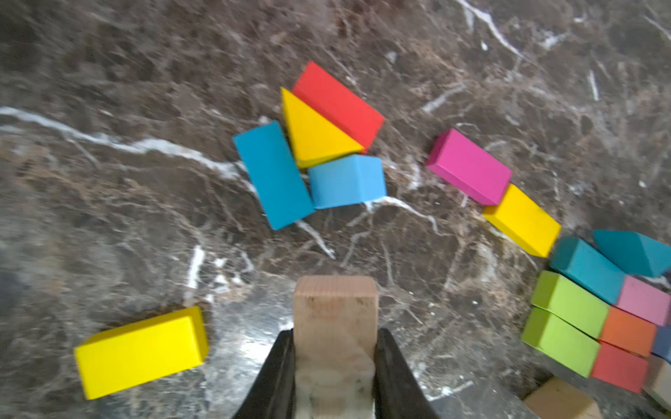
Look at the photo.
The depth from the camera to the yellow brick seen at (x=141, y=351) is 135 millimeters.
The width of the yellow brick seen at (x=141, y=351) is 33 millimeters.
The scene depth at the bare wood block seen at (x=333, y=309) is 79 millimeters.
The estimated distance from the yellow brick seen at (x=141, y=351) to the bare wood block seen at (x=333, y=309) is 132 millimeters.
